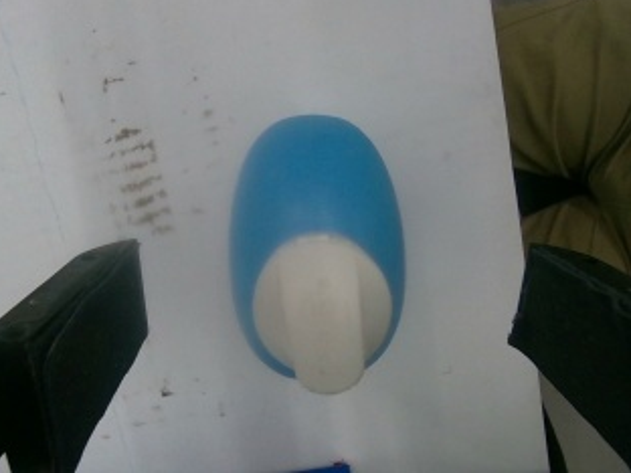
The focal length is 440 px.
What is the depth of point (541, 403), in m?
0.306
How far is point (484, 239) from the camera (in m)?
0.288
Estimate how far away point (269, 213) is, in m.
0.116
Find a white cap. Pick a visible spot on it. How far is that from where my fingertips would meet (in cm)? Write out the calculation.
Where the fingertips would meet: at (323, 259), depth ≈ 11.4 cm
White cap: at (322, 302), depth ≈ 9.4 cm
Forward = object depth - fingertip depth = 9.4 - 11.4 = -2.0 cm
Right of the fingertips ≈ -0.2 cm
Down from the fingertips ≈ 0.8 cm
Distance = √(forward² + right² + down²) = √((-2.0)² + (-0.2)² + 0.8²) = 2.2 cm
